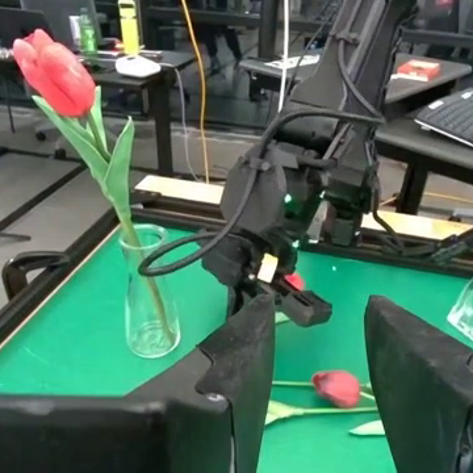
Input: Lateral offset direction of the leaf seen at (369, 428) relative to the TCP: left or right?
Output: The leaf seen at (369, 428)? right.
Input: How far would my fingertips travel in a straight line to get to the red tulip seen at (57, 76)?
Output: Looks like 235mm.
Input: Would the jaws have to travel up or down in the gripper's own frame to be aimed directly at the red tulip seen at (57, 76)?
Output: To aim directly at the red tulip seen at (57, 76), the end effector must shift, in its own frame, up.
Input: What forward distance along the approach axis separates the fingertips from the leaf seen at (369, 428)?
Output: Estimated 228mm.
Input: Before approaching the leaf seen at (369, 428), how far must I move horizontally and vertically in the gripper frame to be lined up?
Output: Aligning the claw with the leaf seen at (369, 428) in the gripper's frame takes 83mm to the right and 257mm down.
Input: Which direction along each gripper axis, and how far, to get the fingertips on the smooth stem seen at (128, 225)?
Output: Move 141mm to the left, 61mm down and 265mm forward.
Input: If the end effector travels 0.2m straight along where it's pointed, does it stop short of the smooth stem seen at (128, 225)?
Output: yes
